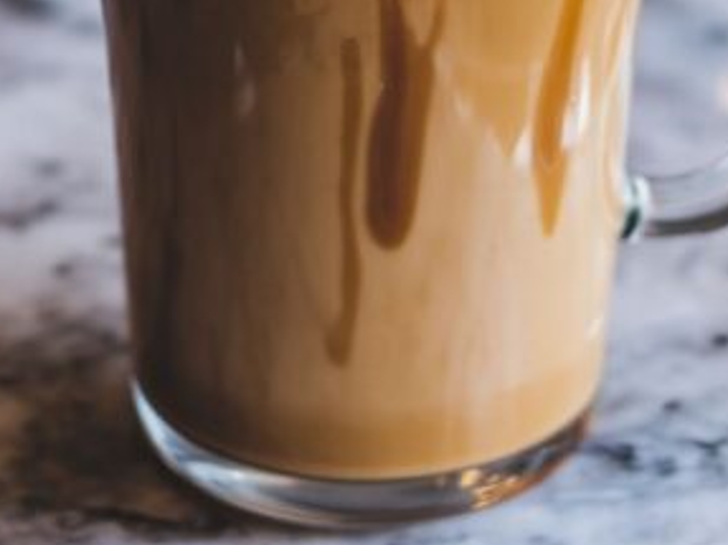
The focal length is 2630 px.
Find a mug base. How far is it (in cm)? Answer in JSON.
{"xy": [356, 490], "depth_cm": 38.9}
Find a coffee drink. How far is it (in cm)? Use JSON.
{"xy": [371, 82], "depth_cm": 36.3}
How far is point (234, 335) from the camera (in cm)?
38.6
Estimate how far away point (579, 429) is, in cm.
40.9
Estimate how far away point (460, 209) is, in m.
0.374
